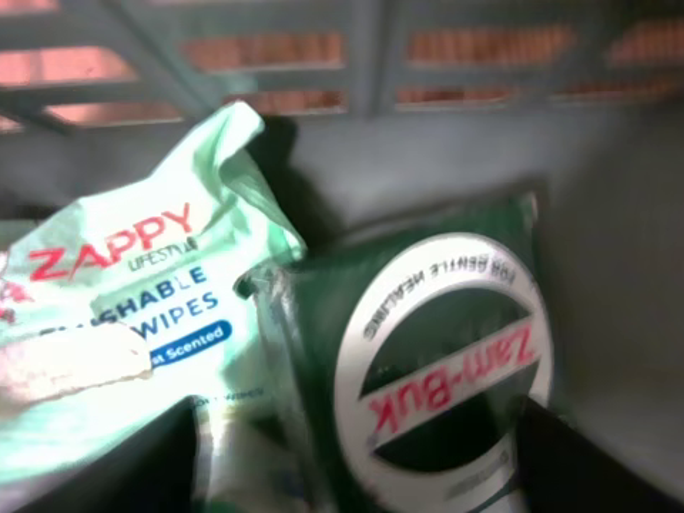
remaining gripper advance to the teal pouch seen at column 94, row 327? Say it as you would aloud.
six millimetres
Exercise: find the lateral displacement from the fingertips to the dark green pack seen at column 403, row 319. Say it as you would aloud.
right by eleven millimetres
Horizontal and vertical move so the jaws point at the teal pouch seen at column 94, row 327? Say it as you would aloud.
left by fifty-one millimetres, up by nineteen millimetres
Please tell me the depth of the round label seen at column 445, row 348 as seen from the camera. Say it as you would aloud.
ninety-three millimetres
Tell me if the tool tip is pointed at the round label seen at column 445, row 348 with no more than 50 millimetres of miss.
yes
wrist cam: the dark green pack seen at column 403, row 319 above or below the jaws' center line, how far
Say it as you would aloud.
up by twenty-two millimetres
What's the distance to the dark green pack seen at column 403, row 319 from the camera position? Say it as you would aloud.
eighty-nine millimetres
